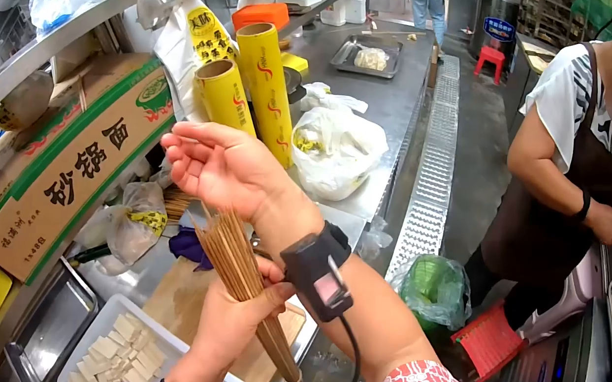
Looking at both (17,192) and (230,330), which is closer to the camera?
(230,330)

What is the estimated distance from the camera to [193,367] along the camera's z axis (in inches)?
8.79

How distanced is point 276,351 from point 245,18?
95.6 centimetres

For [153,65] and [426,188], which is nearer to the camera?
[153,65]

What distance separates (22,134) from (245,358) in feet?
2.205

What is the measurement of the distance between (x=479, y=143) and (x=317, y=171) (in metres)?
1.946

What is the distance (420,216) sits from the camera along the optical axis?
1781 millimetres

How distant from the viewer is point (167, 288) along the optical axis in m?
0.642

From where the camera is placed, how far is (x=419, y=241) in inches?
65.40

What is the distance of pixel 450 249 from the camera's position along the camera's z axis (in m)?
1.718

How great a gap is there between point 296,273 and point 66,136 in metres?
0.423

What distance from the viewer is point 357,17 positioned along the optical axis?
1692 millimetres

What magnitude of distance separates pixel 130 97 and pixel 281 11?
613 millimetres

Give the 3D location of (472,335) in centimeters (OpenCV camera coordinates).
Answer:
(68.5, 55.5, 97.9)

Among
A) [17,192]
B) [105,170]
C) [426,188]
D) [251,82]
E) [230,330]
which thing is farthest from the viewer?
[426,188]

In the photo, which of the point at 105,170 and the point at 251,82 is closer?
the point at 105,170

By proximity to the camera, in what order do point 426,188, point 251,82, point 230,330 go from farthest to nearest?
point 426,188
point 251,82
point 230,330

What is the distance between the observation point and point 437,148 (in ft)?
7.296

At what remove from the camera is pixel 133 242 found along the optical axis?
2.174 ft

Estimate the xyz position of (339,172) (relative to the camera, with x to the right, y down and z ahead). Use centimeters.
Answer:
(7.9, -4.3, 71.3)

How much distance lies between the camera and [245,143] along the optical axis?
0.261m

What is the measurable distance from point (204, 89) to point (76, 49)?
0.382 m

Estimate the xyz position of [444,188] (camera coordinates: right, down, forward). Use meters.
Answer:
(0.972, -0.032, 1.979)
